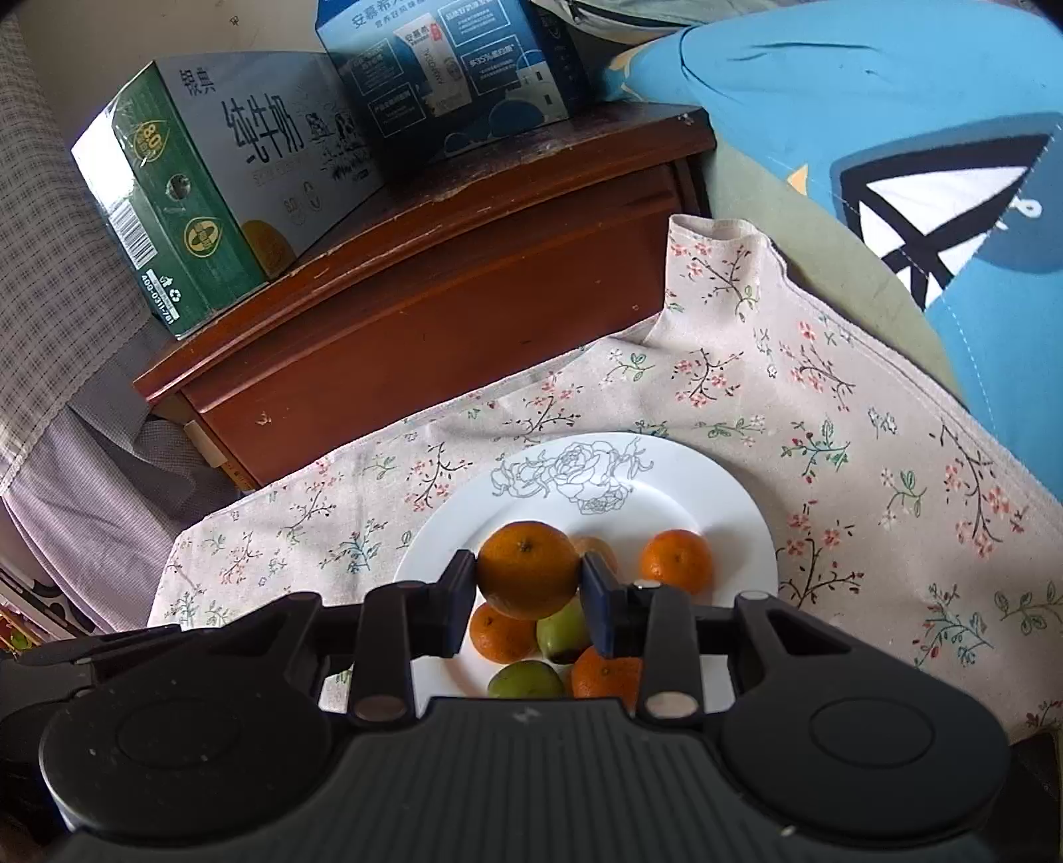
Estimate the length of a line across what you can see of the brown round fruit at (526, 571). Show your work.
Real size ≈ 2.9 cm
Opposite edges: (523, 619), (531, 521)
Size in pixels = sqrt((531 - 523)^2 + (619 - 521)^2) = 98 px
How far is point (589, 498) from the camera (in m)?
0.28
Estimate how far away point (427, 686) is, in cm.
22.0
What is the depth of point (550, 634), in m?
0.20
